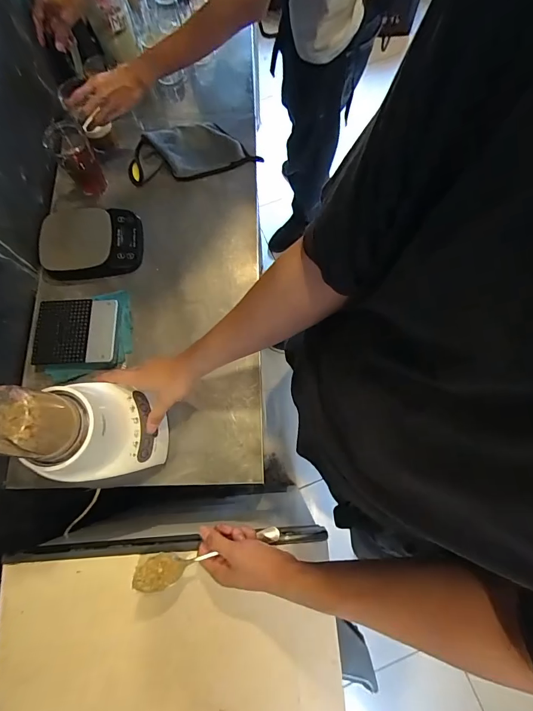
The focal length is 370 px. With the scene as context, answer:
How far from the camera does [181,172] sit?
80.1 centimetres

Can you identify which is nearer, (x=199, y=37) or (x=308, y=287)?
(x=308, y=287)

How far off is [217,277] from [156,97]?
0.568m

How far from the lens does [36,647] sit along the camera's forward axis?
1.747ft

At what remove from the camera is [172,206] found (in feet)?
2.682

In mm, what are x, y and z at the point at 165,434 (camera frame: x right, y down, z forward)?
(-170, 132, 621)

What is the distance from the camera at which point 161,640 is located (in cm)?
51.0

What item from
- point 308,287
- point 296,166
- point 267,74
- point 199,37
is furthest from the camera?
point 267,74

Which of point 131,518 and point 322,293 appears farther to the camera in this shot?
point 131,518

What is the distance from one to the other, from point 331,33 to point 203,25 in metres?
0.294

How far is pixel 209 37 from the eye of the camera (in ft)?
2.060

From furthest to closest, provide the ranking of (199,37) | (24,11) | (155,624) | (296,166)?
(296,166) > (24,11) > (199,37) > (155,624)

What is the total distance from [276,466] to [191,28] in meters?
1.190

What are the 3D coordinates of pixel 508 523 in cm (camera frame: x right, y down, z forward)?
(14.5, 10.1, 22.1)

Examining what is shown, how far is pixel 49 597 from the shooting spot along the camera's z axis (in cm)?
54.5

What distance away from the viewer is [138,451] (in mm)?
569

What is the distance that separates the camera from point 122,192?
0.816 m

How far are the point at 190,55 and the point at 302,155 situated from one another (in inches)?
21.10

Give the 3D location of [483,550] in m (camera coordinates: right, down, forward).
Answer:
(0.144, 0.130, 0.246)

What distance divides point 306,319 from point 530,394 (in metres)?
0.260

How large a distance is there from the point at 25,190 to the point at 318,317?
2.256 ft

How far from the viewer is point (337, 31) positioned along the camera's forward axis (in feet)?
2.457

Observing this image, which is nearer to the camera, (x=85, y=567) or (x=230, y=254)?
(x=85, y=567)
